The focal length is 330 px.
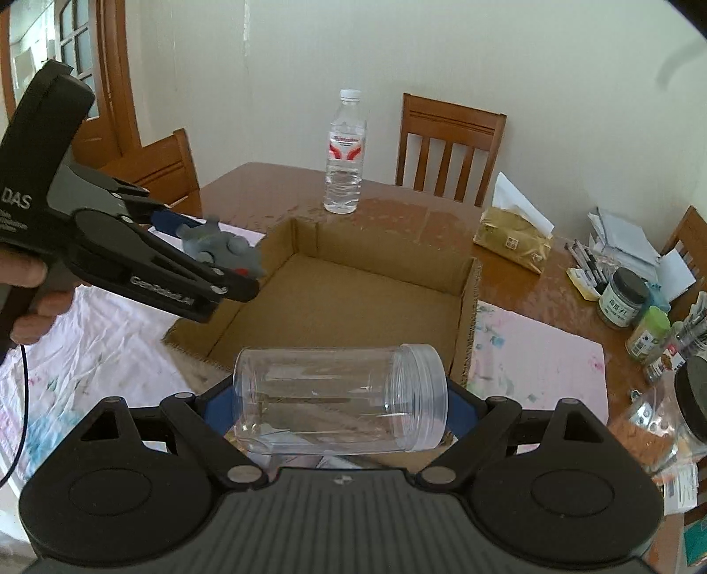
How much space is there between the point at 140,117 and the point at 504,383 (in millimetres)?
2248

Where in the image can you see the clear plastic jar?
(338, 398)

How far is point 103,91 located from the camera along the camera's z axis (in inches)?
51.10

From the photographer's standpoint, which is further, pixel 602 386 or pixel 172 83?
pixel 172 83

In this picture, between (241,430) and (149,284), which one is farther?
(149,284)

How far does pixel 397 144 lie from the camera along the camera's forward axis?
122.3 cm

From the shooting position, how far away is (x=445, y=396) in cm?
11.2

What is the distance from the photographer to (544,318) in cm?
40.8

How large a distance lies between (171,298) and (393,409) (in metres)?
0.108

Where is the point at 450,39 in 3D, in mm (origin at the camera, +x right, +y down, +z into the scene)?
(391, -950, 858)

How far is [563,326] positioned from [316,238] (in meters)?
0.377

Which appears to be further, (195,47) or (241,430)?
(195,47)

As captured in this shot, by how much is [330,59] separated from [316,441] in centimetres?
140.8

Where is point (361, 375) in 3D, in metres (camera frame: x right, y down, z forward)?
(0.007, 0.027, 0.117)

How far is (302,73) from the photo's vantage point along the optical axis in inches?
44.99

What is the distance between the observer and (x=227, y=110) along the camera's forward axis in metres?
1.375

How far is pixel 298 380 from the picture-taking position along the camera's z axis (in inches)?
4.54

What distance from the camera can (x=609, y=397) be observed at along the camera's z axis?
0.306m
